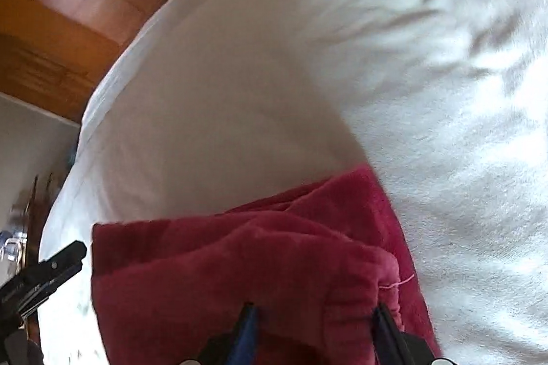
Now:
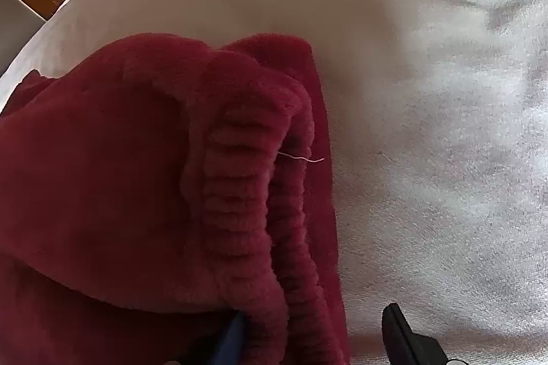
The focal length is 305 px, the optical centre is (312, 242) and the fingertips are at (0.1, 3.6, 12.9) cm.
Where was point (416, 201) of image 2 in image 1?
[484, 273]
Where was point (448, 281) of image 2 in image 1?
[516, 323]
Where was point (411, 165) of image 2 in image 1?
[475, 247]
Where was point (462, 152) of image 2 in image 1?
[510, 224]
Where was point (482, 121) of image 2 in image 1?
[519, 190]
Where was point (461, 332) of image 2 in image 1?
[532, 355]
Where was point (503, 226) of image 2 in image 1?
out of view
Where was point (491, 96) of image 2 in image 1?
[521, 164]
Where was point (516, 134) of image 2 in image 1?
[547, 190]
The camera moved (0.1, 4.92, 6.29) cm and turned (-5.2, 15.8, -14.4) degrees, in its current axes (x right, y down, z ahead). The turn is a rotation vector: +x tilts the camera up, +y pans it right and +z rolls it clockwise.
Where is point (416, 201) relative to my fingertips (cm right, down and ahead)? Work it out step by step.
Match in image 1: (484, 273)
Lens distortion: too large to triangulate
Estimated depth ~ 16.3 cm
Right of the camera ~ 5.9 cm
Down from the camera ~ -2.3 cm
From the fingertips = (right, down, depth) - fingertips = (5.9, -2.3, 16.3) - (0.1, 3.6, 12.9) = (5.8, -5.9, 3.4) cm
Would closing now pinch that exact spot? no
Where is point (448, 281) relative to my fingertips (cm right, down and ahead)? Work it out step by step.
Match in image 1: (516, 323)
Lens distortion: too large to triangulate
Estimated depth ~ 16.2 cm
Right of the camera ~ 7.8 cm
Down from the camera ~ 2.2 cm
From the fingertips = (right, down, depth) - fingertips = (7.8, 2.2, 16.2) - (0.1, 3.6, 12.9) = (7.7, -1.4, 3.3) cm
Would closing now pinch that exact spot? no
